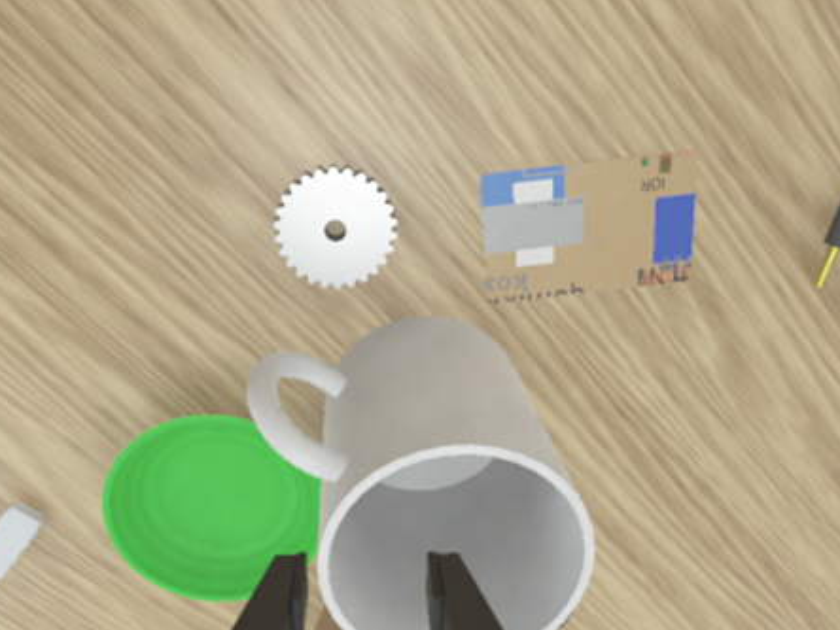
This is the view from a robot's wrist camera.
what correction lines the end effector up with the gear? horizontal and vertical

left: 7 mm, up: 50 mm

From the fingertips, how far forward (along the gripper axis) is the plug at [2, 545]?

152 mm

Side of the point at [78, 475] with respect to the end effector: left or right?

left

Compute the lateral displacement of the card from the center of the fingertips.

right: 90 mm

Distance the end effector must still advance to draw level with the mug?

150 mm

Check whether the bowl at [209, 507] sits less than 130 mm away from the jaw tips.

no

